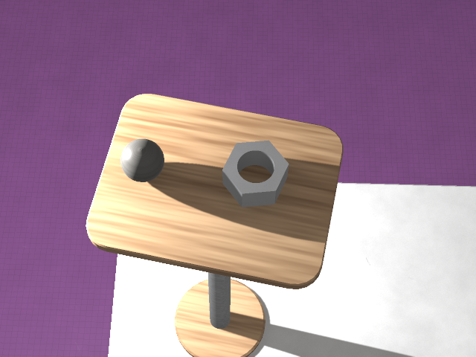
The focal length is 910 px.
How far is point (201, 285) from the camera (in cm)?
88.4
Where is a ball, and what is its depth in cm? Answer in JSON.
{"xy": [142, 160], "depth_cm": 59.9}
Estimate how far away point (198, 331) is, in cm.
86.2
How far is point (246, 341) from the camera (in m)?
0.858
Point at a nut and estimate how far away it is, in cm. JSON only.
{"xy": [259, 158], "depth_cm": 62.0}
